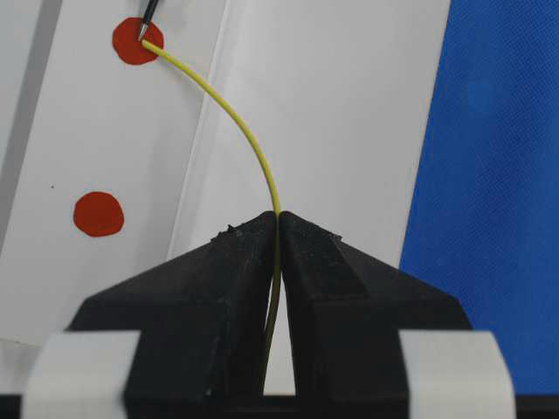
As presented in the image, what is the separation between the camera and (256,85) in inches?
8.39

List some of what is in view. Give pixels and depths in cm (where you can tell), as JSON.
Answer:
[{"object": "small raised white block", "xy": [79, 131], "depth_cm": 18.8}, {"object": "long thin yellow wire", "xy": [256, 147]}]

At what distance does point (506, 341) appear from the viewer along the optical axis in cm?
22.7

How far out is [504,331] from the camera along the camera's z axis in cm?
22.7

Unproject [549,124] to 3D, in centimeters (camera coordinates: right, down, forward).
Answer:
(11.6, -3.4, 22.9)

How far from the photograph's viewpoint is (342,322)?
0.073 metres

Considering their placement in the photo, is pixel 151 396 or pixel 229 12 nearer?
pixel 151 396

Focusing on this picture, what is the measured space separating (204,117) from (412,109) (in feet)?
0.271

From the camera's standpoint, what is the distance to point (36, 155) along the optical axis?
0.614 feet

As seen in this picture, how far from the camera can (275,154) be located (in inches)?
8.43

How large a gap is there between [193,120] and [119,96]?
2.6 centimetres

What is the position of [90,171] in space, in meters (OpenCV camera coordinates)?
(-0.061, -0.012, 0.189)

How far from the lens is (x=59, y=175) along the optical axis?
0.188 metres

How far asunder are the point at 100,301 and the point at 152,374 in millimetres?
18

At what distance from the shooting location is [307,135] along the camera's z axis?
0.707ft

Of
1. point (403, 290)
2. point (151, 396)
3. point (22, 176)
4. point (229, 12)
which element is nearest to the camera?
point (151, 396)

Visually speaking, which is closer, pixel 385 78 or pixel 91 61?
pixel 91 61

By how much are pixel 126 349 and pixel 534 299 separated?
0.673 ft
